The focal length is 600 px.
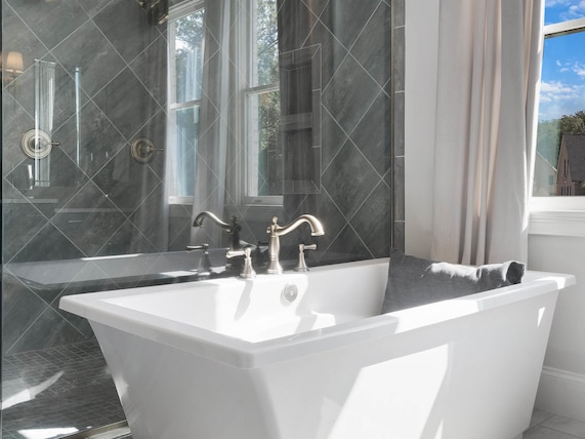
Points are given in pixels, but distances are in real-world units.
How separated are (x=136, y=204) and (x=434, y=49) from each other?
1.64 m

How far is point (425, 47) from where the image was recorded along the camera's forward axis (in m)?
2.96

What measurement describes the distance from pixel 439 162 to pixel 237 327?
1.24 metres

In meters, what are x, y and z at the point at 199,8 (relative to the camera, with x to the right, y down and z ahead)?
(-0.37, -0.84, 2.41)

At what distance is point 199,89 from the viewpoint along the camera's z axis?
2.43m

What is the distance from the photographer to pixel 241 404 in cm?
134

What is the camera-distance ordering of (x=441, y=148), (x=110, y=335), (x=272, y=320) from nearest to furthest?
(x=110, y=335)
(x=272, y=320)
(x=441, y=148)

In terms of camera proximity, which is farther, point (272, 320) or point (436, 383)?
point (272, 320)

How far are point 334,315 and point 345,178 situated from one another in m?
0.75

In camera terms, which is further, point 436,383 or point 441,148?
point 441,148

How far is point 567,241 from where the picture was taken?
2.52 m

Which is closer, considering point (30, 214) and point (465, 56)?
point (30, 214)

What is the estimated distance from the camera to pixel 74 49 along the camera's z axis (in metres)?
2.07

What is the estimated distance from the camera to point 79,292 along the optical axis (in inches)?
82.2

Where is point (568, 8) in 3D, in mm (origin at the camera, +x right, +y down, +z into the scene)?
(1188, -908, 2569)

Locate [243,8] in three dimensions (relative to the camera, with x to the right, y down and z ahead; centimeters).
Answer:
(-21, -91, 260)

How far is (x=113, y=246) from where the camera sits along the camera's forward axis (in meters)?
2.18

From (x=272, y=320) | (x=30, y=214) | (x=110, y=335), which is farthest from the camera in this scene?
(x=272, y=320)

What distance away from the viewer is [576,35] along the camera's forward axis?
256 cm

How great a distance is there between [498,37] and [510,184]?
0.64 metres

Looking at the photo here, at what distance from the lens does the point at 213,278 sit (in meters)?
2.47

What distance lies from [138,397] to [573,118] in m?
2.07

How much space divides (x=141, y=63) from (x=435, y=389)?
1.53 meters
